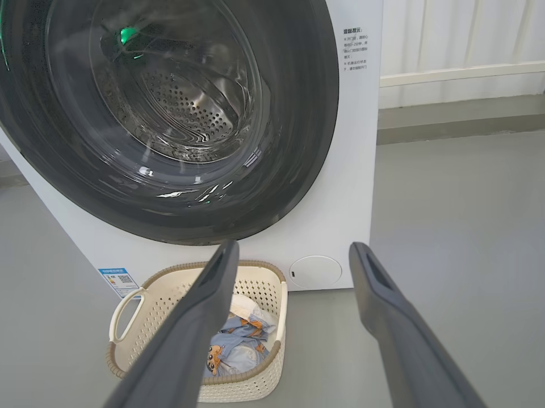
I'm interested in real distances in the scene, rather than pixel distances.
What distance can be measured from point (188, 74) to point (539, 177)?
38.65 inches

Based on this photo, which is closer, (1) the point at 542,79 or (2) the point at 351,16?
(2) the point at 351,16

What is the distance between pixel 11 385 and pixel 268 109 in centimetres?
70.9

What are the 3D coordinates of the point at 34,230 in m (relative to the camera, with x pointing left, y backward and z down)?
(0.822, -0.978, 0.093)

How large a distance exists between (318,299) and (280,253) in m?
0.149

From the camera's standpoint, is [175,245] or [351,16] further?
[175,245]

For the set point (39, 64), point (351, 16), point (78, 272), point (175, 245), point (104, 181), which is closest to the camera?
point (351, 16)

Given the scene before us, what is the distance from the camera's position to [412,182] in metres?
0.863

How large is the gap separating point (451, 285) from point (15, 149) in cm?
80.2

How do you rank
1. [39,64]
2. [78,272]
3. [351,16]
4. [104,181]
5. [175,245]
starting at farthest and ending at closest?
[78,272] → [175,245] → [104,181] → [39,64] → [351,16]

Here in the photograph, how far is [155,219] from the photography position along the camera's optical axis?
45.2 centimetres

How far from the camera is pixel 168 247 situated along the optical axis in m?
0.532

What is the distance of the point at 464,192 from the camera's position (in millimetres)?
780

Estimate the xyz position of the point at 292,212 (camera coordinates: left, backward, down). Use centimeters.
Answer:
(-3.3, -46.2, 1.4)

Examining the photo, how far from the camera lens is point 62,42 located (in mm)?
350

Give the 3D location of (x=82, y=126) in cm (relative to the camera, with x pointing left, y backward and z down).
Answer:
(27.3, -40.7, -11.2)

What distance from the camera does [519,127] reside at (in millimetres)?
1015

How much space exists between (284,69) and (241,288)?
15.85 inches

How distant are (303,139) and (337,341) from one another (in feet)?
1.221

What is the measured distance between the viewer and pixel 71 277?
756 mm

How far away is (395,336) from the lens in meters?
0.067

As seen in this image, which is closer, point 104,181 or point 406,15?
point 104,181

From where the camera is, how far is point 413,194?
0.812 m
